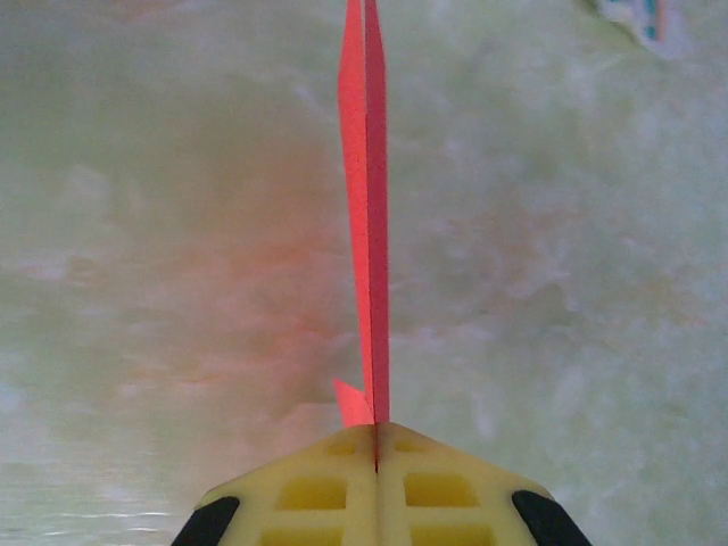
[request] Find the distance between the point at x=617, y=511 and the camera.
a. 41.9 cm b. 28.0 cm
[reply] b.
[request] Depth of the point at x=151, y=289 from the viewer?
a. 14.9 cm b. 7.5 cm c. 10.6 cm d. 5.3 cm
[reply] a.
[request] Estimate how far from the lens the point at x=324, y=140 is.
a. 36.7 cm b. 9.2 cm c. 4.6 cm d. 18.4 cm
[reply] d.
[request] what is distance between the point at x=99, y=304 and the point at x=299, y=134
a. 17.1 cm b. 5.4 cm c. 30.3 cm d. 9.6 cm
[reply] d.
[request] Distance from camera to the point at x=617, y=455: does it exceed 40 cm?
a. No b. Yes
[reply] a.
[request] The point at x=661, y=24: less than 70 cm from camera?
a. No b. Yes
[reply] b.
